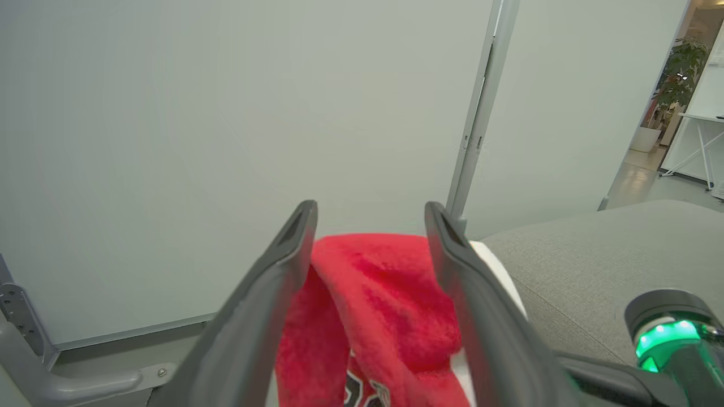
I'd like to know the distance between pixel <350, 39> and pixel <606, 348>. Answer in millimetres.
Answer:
around 632 millimeters
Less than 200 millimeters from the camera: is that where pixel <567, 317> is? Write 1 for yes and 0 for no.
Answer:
0
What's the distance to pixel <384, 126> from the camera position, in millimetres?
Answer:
around 635 millimeters
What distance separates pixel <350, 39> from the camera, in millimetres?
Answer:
around 522 millimeters
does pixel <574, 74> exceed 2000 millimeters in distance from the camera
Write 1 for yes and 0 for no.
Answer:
0
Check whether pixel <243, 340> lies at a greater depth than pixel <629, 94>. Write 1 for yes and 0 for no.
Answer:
0
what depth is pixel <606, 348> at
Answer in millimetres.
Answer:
around 352 millimeters
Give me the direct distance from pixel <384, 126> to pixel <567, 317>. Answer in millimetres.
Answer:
around 483 millimeters
